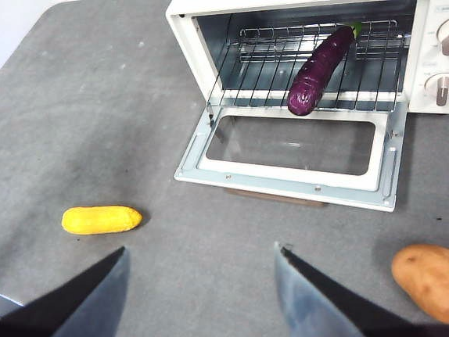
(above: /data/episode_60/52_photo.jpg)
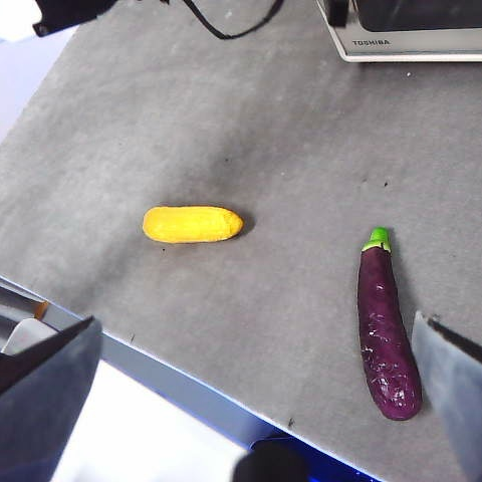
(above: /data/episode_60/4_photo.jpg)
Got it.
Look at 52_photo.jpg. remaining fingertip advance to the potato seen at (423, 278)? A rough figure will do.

7 inches

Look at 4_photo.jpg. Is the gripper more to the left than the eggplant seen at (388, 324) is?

yes

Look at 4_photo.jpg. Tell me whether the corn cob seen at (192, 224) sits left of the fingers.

yes

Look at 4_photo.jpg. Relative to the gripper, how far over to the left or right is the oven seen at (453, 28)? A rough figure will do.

7 inches right

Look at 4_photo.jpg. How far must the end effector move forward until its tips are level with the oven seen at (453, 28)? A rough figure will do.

14 inches

